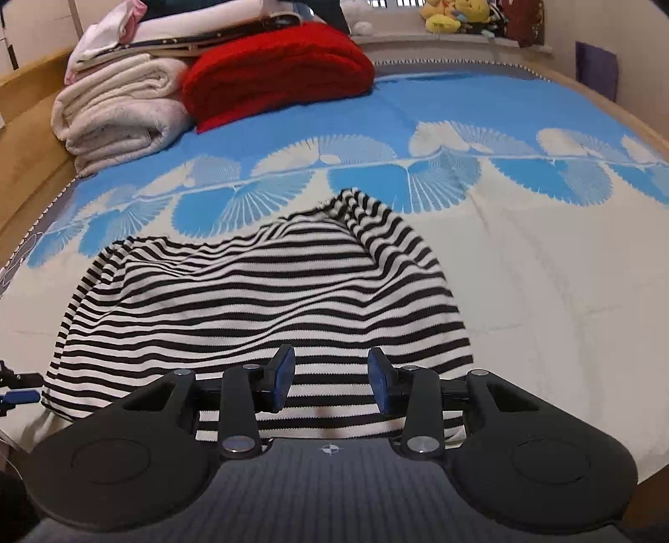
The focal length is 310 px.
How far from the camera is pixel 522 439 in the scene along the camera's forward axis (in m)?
0.052

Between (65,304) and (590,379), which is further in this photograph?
(65,304)

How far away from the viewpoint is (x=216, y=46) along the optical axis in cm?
72.7

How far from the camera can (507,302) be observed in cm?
28.2

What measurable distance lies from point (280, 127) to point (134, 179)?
435mm

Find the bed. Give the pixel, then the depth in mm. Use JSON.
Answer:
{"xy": [544, 259], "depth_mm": 308}

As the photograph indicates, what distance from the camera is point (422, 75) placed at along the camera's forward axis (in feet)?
2.902

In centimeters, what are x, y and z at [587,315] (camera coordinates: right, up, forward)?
(27.0, -3.8, 24.8)

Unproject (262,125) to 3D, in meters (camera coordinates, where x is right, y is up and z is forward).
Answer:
(-0.185, 0.412, 0.753)

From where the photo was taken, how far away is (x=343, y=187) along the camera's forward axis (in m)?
0.475

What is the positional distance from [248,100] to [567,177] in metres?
0.847

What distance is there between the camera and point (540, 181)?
1.343 ft

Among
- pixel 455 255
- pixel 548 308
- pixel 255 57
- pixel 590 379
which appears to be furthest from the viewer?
pixel 255 57

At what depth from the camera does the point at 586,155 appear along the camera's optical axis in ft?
1.482

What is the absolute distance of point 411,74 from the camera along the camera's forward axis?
3.002ft

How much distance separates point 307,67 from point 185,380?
2.910 ft

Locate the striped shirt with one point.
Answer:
[259, 301]

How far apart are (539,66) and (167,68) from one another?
59.77 inches

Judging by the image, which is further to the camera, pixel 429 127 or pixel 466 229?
pixel 429 127

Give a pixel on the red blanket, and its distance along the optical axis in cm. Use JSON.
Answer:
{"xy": [276, 67], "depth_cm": 71.0}
